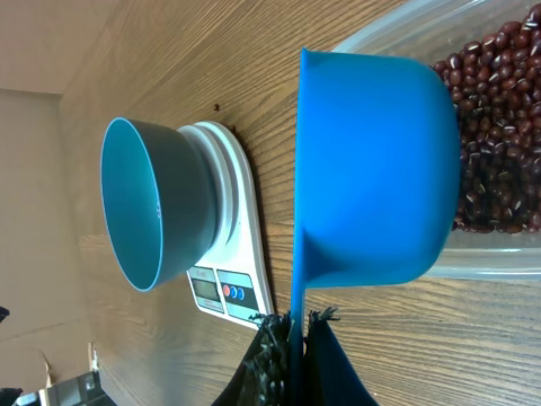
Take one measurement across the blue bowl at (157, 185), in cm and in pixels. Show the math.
Physical size: about 13.6 cm
Edge pixels: (148, 123), (170, 277)
Apparent size = sqrt((170 - 148)^2 + (277 - 123)^2) = 156 px
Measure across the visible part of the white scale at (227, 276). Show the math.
Physical size: about 21.7 cm
Edge pixels: (205, 122), (234, 322)
Apparent size = sqrt((234 - 205)^2 + (322 - 122)^2) = 202 px
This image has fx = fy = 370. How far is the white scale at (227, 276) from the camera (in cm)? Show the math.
Depth = focal length * physical size / apparent size = 370 * 21.7 / 202 = 39.7 cm
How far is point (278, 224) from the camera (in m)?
0.348
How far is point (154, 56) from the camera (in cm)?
50.8
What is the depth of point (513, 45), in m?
0.158
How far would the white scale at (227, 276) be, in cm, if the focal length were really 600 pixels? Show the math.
Depth = focal length * physical size / apparent size = 600 * 21.7 / 202 = 64.5 cm
